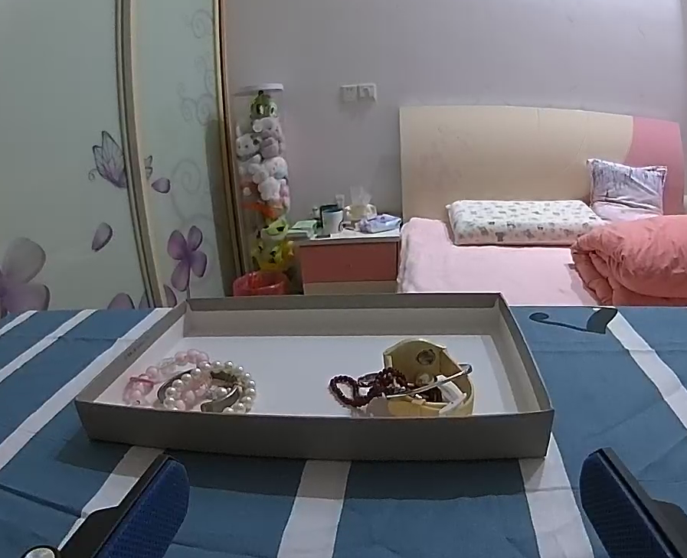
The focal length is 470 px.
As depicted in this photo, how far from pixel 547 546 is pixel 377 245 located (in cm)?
188.3

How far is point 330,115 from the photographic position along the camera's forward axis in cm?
225.9

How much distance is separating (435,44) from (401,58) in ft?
0.59

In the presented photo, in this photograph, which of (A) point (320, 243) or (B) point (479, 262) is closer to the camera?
(B) point (479, 262)

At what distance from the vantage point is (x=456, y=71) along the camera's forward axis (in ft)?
6.90

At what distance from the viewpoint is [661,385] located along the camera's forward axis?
1.020 ft

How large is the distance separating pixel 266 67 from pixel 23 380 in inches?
85.66

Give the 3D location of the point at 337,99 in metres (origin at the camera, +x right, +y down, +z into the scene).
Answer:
(-0.042, -0.890, 2.234)

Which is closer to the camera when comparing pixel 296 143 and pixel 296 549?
pixel 296 549

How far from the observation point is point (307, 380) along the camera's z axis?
37.7 centimetres

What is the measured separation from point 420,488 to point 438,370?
110mm

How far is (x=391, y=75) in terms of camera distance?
2160 mm

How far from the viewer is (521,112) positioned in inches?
80.95

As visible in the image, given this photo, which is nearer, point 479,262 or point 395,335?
point 395,335

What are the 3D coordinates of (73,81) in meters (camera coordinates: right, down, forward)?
(-0.849, -0.630, 1.214)

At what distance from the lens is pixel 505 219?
6.057ft

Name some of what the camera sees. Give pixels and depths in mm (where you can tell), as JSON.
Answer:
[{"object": "pink bed", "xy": [539, 268], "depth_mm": 1538}, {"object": "shallow grey tray", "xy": [309, 436], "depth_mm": 271}, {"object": "dark red bead string", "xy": [358, 389]}, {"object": "metal bangle", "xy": [199, 386]}, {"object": "bedside cabinet", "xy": [348, 260], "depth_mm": 2100}, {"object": "cream-yellow watch", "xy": [425, 378]}]

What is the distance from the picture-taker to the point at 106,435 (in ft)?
0.99
